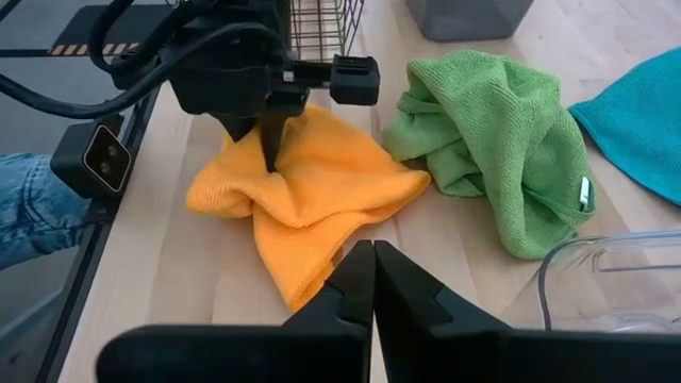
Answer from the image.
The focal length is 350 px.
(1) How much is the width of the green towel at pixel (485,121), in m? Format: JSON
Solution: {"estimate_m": 0.115}
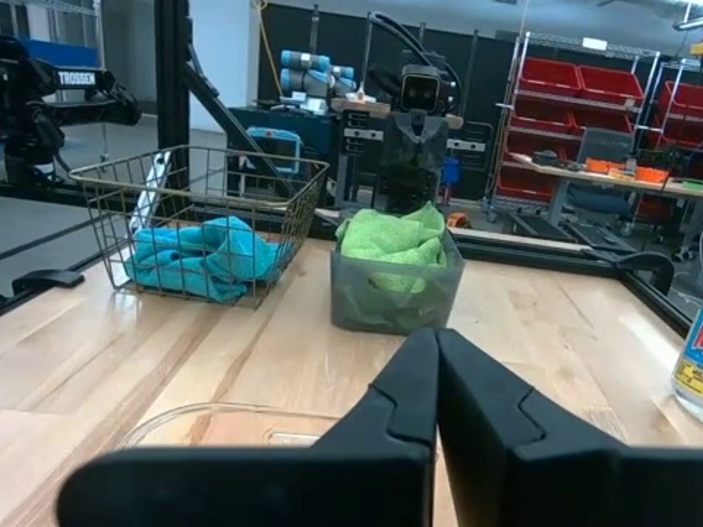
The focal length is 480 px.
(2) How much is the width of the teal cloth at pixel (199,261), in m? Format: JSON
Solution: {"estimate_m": 0.080}
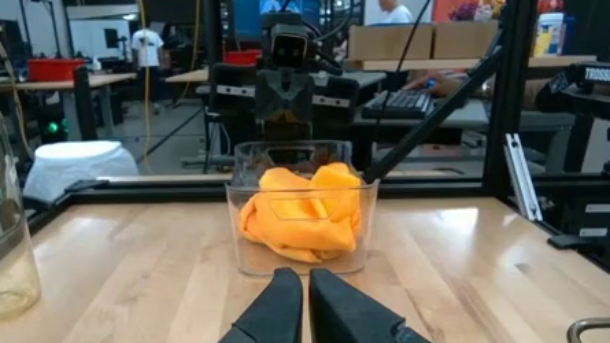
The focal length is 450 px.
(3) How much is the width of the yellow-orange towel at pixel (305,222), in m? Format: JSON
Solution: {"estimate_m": 0.145}
